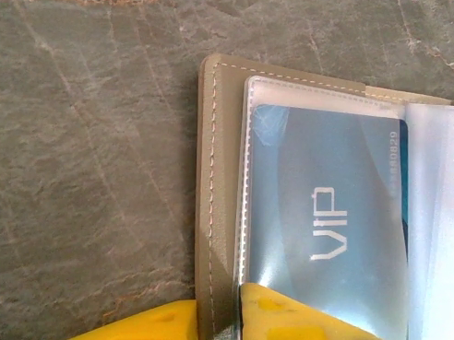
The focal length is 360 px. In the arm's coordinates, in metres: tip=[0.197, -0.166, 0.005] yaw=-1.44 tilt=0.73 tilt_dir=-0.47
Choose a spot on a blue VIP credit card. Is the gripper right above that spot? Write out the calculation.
Blue VIP credit card: pixel (328, 236)
Going straight down, the gripper lands at: (219, 306)
Error right in the picture ≈ 0.035 m
Error up in the picture ≈ 0.018 m
Picture right, in the arm's axes = (cos(yaw), sin(yaw)) = (cos(-1.44), sin(-1.44)) = (0.130, -0.991)
Picture up, in the arm's axes = (-sin(yaw), cos(yaw)) = (0.991, 0.130)
Move = error right × picture right + error up × picture up = 0.035 × (0.130, -0.991) + 0.018 × (0.991, 0.130) = (0.022, -0.032) m
Goal = tip + move = (0.197, -0.166) + (0.022, -0.032) = (0.219, -0.198) m
Length of the move = √(0.022² + (-0.032)²) = 0.039 m
Lined up (within 0.02 m)? 0.039 ≥ 0.02, so no
